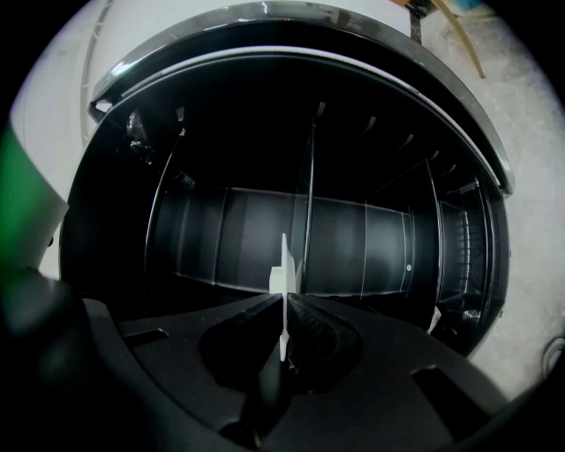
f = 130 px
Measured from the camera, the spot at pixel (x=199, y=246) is 36.9 centimetres away.
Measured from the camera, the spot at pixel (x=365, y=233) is 40.7 centimetres away.
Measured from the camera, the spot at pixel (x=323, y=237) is 39.6 centimetres away.
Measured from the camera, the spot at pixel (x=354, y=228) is 40.6 centimetres away.
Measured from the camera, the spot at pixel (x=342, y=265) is 39.2 centimetres away.
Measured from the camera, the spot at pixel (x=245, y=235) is 38.6 centimetres away.
